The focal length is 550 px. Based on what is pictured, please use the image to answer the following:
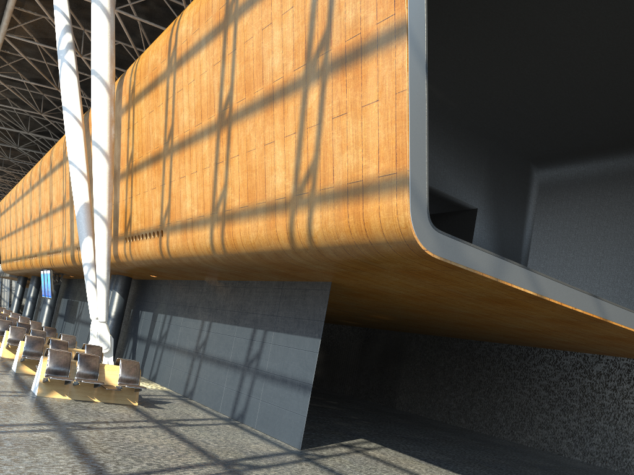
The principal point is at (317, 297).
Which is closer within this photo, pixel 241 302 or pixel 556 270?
pixel 241 302

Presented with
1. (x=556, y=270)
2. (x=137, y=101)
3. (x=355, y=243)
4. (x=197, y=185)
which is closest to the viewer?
(x=355, y=243)

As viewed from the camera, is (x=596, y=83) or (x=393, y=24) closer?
(x=393, y=24)

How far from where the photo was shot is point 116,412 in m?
9.87

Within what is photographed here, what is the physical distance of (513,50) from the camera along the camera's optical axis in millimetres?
11033

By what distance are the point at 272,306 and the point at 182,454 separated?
4.31m

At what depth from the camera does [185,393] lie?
45.6 feet

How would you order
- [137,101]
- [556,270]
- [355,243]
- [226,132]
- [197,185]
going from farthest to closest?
[556,270] > [137,101] > [197,185] > [226,132] > [355,243]

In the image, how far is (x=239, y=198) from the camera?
9037 millimetres

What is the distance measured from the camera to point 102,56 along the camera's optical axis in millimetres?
13409

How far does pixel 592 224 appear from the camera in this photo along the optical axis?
15699 mm

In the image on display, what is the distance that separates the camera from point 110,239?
48.1 feet

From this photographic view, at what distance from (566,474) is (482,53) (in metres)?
9.65

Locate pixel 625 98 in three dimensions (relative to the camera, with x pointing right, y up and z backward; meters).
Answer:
(6.97, 4.48, -12.34)

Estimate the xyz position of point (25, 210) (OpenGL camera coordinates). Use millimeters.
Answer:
(-15039, 4450, -28180)

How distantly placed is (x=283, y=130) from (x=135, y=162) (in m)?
6.81

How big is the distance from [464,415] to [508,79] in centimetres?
1186

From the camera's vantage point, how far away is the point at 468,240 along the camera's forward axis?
15.7m

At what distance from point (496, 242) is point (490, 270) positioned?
1005cm

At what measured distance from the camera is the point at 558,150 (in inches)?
624

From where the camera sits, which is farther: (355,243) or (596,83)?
(596,83)

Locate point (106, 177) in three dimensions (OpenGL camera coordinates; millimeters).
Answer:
(-5443, 3098, -14136)

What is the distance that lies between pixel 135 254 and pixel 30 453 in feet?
26.4
